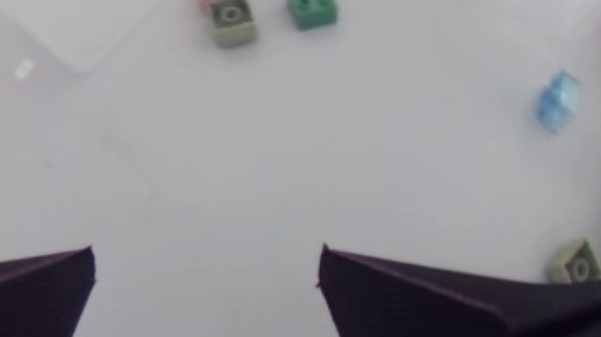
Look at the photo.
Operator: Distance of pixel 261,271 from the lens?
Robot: 23.2cm
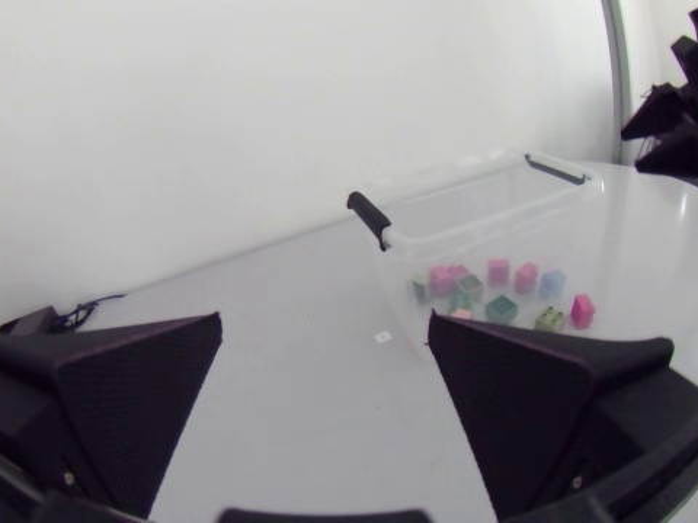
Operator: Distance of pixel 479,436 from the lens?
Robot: 7.6cm
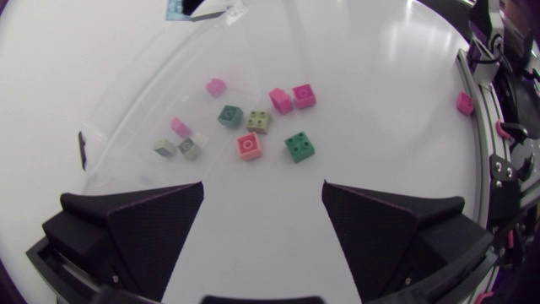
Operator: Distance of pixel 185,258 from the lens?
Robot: 23.5cm
